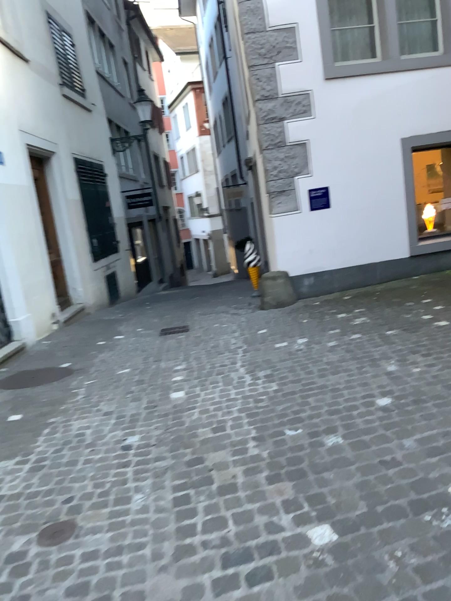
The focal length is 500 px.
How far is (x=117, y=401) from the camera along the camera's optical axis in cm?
379

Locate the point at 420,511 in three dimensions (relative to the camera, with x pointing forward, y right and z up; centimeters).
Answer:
(188, 74, -82)

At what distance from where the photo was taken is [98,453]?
9.51 feet

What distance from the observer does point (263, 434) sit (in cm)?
280

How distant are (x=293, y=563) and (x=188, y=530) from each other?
495 millimetres

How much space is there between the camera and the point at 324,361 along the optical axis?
386cm

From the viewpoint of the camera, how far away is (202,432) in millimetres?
2979

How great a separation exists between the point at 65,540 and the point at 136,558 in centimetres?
38

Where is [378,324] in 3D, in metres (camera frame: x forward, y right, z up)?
(4.63, 1.42, -0.28)

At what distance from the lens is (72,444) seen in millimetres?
3088

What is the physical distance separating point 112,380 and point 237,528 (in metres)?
2.59

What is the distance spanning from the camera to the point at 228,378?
3928 millimetres

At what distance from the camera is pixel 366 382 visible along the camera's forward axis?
3.25 m

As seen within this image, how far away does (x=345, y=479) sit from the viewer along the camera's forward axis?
7.19 ft

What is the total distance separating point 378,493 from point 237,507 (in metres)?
0.59

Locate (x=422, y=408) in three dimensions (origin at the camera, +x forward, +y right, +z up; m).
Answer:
(2.68, 1.06, -0.62)

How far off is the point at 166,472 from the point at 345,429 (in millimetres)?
960
